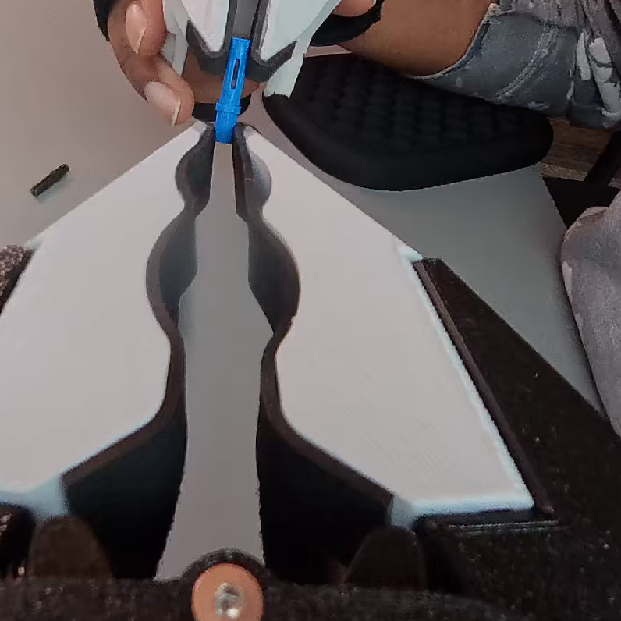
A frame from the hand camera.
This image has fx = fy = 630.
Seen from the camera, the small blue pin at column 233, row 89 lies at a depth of 13.5 centimetres.
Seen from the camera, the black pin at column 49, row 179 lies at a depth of 27.9 centimetres.
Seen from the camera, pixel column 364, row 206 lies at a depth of 33.6 centimetres.
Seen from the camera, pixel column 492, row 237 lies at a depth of 34.5 centimetres.
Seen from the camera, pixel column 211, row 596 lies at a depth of 5.7 centimetres.
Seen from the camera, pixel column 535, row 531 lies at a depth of 6.9 centimetres.
